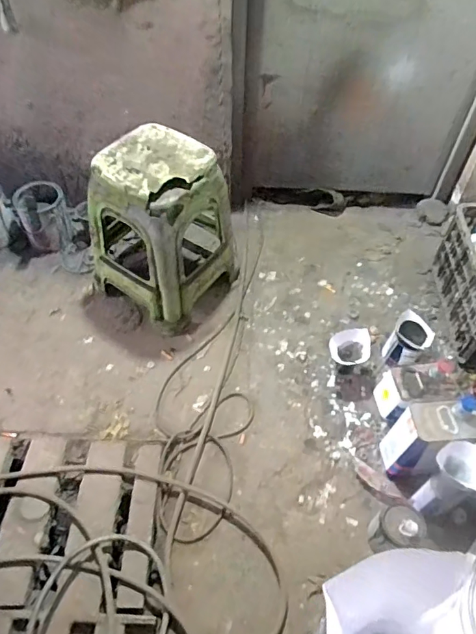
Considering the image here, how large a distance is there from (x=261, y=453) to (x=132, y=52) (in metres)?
1.278

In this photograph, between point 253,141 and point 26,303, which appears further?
point 253,141

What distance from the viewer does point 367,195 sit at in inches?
78.33

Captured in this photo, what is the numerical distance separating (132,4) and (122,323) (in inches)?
36.88

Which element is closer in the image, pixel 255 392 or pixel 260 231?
pixel 255 392

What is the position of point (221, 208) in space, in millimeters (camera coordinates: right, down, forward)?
(-51, -334, 1459)

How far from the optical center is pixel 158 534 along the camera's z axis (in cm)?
122.0

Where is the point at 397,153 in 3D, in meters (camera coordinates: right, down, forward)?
(0.609, -0.624, 1.814)

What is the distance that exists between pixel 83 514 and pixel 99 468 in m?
0.123

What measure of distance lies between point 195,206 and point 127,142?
29.0 cm

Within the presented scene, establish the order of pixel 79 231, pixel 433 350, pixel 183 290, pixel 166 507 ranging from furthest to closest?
pixel 79 231, pixel 433 350, pixel 183 290, pixel 166 507

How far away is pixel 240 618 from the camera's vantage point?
1130mm

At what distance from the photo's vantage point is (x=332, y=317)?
164.9 centimetres

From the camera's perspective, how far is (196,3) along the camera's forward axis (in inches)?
52.99

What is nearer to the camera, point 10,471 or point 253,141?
point 10,471

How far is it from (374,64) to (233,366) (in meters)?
1.079

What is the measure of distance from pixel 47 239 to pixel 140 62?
671mm

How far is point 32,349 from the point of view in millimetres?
1497

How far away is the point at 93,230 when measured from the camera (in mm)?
1444

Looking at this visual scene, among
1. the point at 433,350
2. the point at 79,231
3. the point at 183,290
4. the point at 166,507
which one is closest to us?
the point at 166,507

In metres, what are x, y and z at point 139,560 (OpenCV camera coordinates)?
(-0.243, 0.602, 1.173)

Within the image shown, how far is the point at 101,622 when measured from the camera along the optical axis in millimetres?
1078

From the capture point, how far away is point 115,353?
4.958ft
